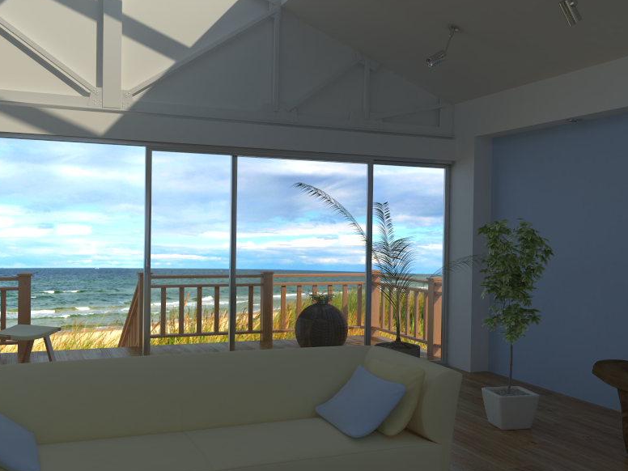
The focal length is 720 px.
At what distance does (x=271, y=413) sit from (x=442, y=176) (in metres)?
3.95

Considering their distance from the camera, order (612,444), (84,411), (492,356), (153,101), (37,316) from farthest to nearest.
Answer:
(37,316) > (492,356) > (153,101) > (612,444) > (84,411)

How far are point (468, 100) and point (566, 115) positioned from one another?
138cm

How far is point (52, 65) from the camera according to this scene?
5.63 m

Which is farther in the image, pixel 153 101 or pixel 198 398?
pixel 153 101

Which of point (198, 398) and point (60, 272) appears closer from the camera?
point (198, 398)

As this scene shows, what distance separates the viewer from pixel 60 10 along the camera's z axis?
18.5ft

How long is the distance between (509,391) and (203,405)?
227cm

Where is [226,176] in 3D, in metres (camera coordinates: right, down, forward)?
(-0.74, -0.50, 6.13)

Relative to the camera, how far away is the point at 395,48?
624 centimetres

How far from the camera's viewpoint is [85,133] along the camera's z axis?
5.63 metres

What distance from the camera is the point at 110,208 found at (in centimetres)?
1214

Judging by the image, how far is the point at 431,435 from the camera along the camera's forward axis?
3.33 m

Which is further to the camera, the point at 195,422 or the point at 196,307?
the point at 196,307

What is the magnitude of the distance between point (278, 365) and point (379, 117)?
3.47m

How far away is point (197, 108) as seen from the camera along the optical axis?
601 centimetres

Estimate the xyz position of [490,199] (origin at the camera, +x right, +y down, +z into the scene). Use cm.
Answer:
(166, -34, 671)

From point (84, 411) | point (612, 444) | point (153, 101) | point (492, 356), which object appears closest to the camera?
point (84, 411)

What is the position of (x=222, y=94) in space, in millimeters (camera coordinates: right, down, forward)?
(-779, -1199, 6137)

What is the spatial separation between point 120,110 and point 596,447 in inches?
167

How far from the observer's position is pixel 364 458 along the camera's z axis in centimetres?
315

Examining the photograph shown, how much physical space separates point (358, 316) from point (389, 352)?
276 cm

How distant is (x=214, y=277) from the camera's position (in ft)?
20.0
